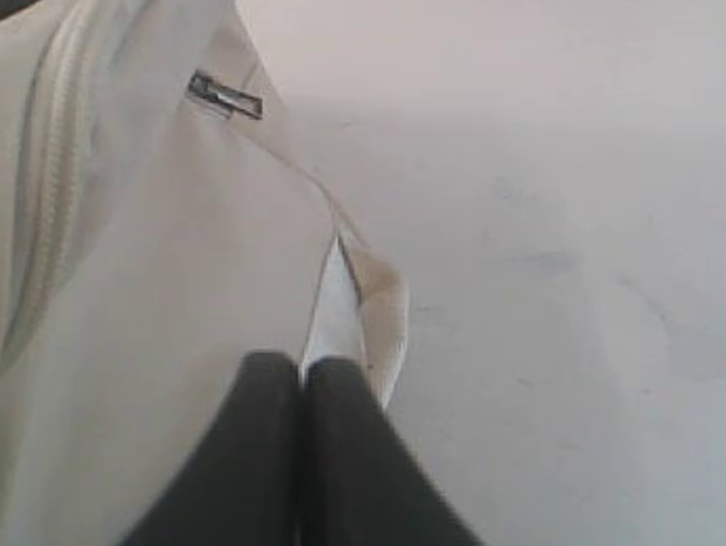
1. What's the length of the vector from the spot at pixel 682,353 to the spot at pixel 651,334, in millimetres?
13 mm
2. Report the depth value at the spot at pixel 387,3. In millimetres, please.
628 mm
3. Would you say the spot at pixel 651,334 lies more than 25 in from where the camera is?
no
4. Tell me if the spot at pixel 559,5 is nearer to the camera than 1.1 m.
yes
